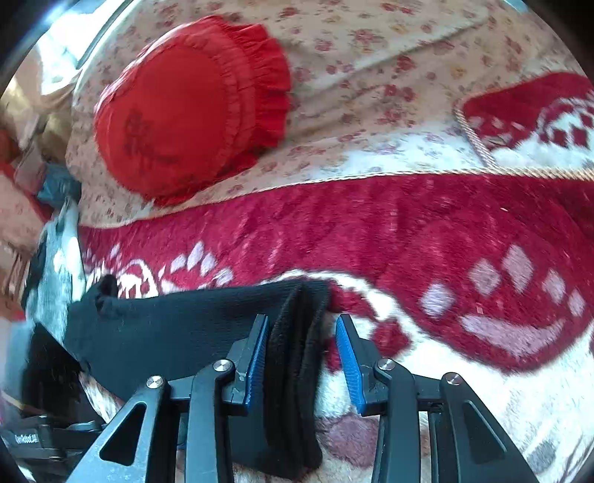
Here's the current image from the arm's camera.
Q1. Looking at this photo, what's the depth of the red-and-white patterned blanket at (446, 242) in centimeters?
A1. 11.9 centimetres.

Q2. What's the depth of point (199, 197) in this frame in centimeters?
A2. 34.0 centimetres.

